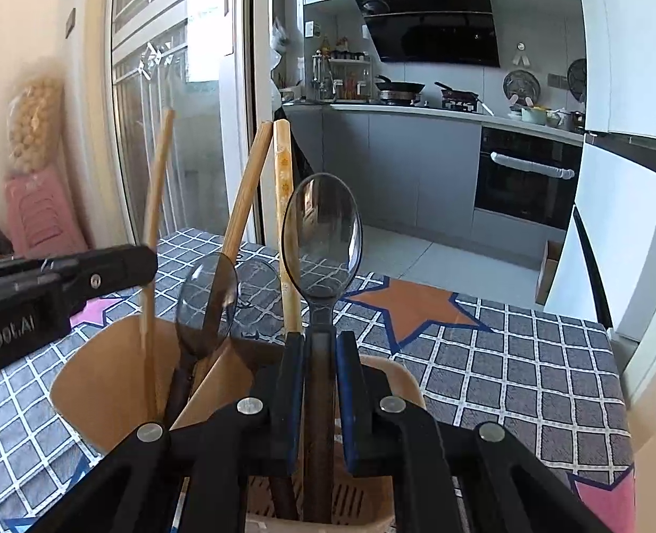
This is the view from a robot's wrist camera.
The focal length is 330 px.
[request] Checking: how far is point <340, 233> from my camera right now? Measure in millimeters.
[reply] 131
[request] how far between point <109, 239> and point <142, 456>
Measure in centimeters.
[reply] 121.6
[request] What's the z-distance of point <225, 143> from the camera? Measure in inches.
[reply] 20.8
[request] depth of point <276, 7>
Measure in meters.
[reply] 1.871
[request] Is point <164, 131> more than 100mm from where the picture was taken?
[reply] Yes.
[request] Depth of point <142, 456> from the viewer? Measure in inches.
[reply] 2.2
